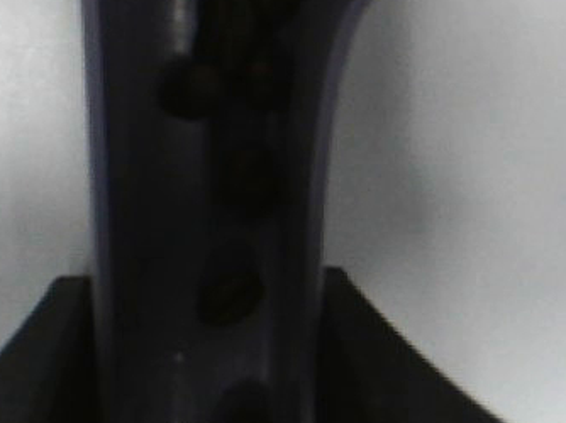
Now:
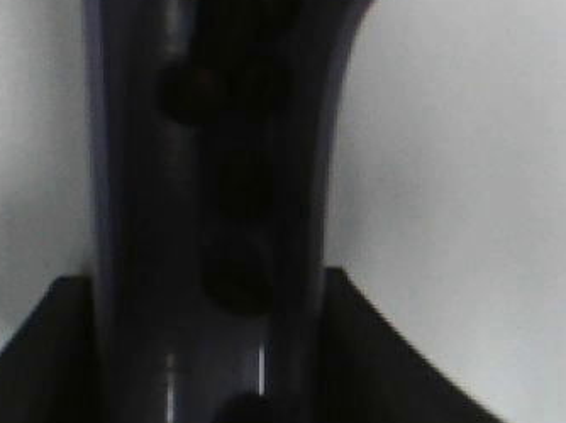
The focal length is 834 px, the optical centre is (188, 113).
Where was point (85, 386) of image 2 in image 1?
on the gripper
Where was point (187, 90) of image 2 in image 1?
moved
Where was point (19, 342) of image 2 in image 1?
on the gripper
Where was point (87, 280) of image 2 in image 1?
on the gripper
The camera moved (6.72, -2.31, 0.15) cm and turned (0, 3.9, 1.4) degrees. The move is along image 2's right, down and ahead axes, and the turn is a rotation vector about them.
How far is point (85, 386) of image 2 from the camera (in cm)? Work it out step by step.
Match in image 1: it moves with the camera, so can't triangulate
Depth by eye ~ 10.6 cm
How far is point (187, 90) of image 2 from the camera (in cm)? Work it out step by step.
Match in image 1: it moved, so can't triangulate
Depth by eye ~ 12.0 cm
